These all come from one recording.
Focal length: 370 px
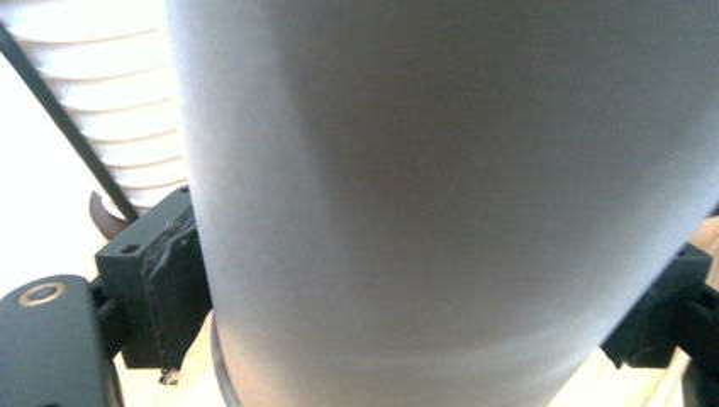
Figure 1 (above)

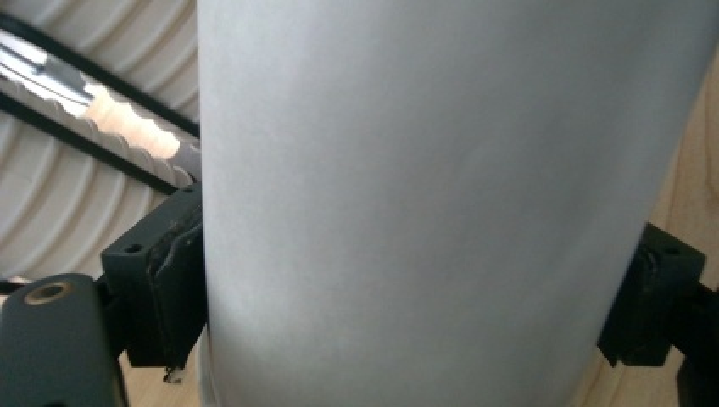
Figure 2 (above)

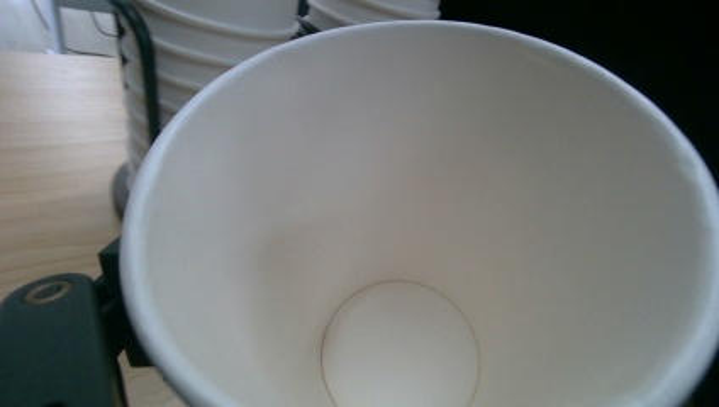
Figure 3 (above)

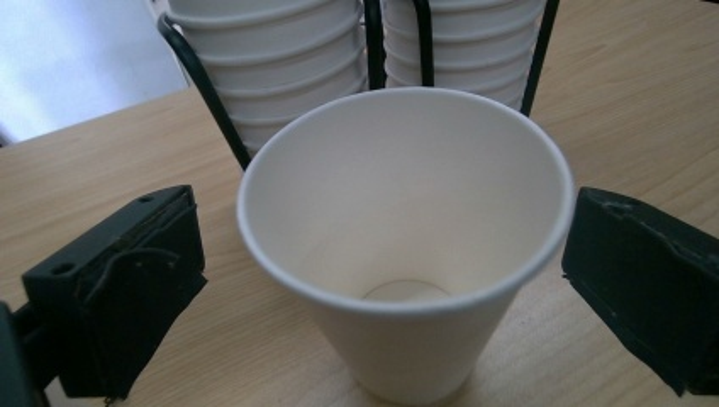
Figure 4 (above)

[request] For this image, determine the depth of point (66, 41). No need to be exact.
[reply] Approximately 1374 millimetres.
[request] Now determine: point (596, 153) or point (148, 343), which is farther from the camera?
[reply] Point (596, 153).
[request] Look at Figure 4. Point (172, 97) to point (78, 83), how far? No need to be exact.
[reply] Approximately 1449 millimetres.
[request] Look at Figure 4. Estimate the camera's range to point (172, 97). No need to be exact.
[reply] Approximately 400 millimetres.
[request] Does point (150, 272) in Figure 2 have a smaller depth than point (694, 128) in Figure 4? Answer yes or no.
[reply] Yes.
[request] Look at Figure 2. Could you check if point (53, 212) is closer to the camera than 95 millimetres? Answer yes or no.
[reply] No.
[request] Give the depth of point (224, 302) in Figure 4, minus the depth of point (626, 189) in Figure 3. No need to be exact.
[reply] 135 millimetres.
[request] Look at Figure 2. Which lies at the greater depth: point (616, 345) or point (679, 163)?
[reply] Point (679, 163).
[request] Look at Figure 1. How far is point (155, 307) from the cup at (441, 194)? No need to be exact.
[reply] Approximately 57 millimetres.
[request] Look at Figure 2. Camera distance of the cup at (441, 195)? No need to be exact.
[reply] Approximately 43 millimetres.
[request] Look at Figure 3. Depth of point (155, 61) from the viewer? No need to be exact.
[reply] Approximately 165 millimetres.
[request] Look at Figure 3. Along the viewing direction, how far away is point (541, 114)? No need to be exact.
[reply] Approximately 86 millimetres.
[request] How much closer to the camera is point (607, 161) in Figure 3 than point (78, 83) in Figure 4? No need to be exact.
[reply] 1384 millimetres.
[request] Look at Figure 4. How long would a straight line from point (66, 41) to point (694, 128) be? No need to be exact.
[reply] Approximately 1828 millimetres.
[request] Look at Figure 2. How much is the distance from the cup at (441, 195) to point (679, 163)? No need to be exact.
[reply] Approximately 133 millimetres.
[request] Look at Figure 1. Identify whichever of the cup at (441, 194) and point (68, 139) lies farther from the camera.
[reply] Point (68, 139).
